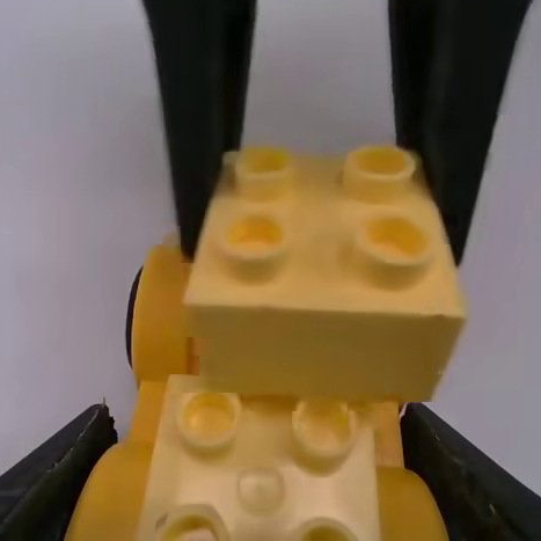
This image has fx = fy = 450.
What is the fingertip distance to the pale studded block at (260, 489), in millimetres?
31 millimetres.
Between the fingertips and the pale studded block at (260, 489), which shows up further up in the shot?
The fingertips.
